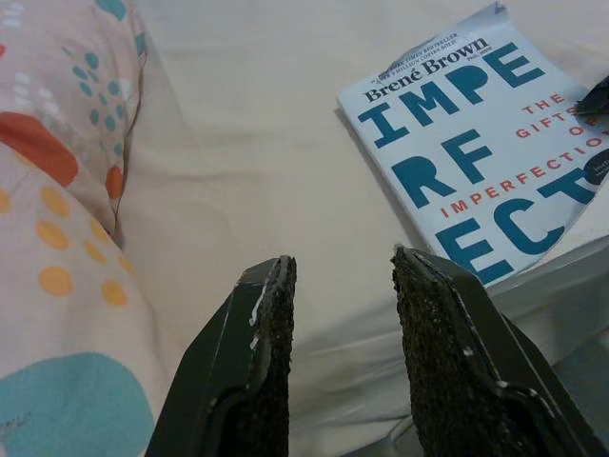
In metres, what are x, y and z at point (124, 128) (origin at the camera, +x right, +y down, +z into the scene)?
(-0.173, -0.103, 0.368)

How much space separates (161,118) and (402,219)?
11.06 inches

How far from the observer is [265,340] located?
0.226 feet

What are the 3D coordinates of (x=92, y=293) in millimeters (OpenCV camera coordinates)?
(-99, 28, 180)

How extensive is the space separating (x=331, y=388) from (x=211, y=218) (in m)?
0.154

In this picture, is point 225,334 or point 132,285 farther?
point 132,285

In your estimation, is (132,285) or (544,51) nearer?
(132,285)

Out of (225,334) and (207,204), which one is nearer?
(225,334)

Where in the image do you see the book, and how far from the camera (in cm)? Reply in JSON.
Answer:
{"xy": [476, 162], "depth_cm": 24.7}

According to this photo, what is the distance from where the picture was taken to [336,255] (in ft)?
0.825

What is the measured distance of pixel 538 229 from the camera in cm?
21.6

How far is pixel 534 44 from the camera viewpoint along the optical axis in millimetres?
283

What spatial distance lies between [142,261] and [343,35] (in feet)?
0.922

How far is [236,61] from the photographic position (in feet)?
1.344

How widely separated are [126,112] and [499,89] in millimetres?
333

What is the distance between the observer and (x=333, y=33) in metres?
0.378

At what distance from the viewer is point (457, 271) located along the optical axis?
79 mm

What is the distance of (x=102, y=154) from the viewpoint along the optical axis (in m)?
0.314
